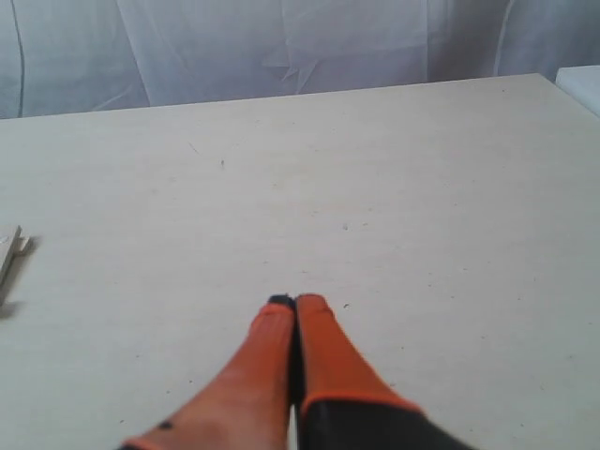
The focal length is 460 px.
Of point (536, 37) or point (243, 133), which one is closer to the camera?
point (243, 133)

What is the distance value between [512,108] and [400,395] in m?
0.435

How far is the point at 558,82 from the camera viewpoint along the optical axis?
0.654m

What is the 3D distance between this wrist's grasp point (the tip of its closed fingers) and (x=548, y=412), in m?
0.223

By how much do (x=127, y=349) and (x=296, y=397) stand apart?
261 millimetres

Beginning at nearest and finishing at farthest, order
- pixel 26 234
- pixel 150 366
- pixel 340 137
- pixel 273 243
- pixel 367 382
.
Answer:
pixel 367 382 < pixel 150 366 < pixel 273 243 < pixel 26 234 < pixel 340 137

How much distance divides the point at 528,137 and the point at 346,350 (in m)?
0.510

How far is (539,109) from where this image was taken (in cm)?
57.5

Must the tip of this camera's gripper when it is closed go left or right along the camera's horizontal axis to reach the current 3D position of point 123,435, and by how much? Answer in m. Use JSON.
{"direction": "left", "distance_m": 0.103}

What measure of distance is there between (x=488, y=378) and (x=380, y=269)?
0.112 meters

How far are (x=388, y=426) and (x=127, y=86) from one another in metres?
0.818

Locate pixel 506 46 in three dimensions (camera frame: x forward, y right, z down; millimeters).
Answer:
(737, 328, -252)

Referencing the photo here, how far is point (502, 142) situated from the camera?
1.695ft

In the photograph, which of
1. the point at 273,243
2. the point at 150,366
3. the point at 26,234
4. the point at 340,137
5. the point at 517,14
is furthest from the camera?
the point at 517,14

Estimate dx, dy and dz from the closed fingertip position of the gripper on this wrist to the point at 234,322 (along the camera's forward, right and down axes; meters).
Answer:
(0.218, -0.046, 0.053)

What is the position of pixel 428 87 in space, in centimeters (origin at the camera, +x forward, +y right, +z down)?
(65.6, 18.4, -16.7)

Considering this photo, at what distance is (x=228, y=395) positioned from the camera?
7.2 centimetres

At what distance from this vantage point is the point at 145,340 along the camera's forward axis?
13.04 inches

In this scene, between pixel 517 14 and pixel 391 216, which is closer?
pixel 391 216

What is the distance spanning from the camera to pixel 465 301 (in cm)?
33.7

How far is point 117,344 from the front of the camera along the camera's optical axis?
330 millimetres

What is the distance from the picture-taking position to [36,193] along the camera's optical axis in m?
0.506

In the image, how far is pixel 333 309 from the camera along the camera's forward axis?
340 millimetres

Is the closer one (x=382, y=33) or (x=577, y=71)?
(x=577, y=71)

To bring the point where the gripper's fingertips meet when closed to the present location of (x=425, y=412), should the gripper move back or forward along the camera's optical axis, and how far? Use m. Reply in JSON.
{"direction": "forward", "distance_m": 0.153}

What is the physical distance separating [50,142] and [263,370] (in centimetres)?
62.8

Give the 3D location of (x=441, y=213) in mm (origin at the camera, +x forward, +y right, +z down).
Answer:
(422, 130, 7)
